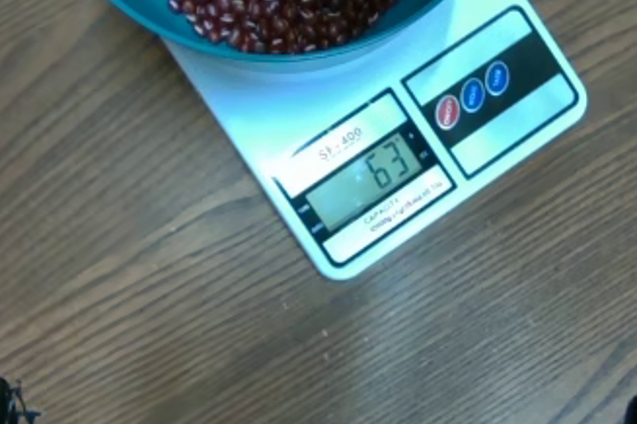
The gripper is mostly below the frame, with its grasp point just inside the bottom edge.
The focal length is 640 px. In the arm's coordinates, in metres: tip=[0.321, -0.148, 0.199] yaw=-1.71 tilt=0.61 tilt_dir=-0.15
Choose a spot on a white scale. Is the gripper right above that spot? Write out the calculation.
White scale: pixel (376, 135)
Where the gripper would land: (323, 331)
Error right in the picture ~ 0.023 m
Error up in the picture ~ 0.089 m
Picture right, in the arm's axes = (cos(yaw), sin(yaw)) = (cos(-1.71), sin(-1.71)) = (-0.139, -0.990)
Picture up, in the arm's axes = (-sin(yaw), cos(yaw)) = (0.990, -0.139)
Move = error right * picture right + error up * picture up = 0.023 * (-0.139, -0.990) + 0.089 * (0.990, -0.139) = (0.085, -0.035) m
New position = tip + move = (0.321, -0.148) + (0.085, -0.035) = (0.406, -0.183) m
Length of the move = sqrt(0.085**2 + (-0.035)**2) = 0.092 m
Lined up (within 0.02 m)? 0.092 >= 0.02, so no
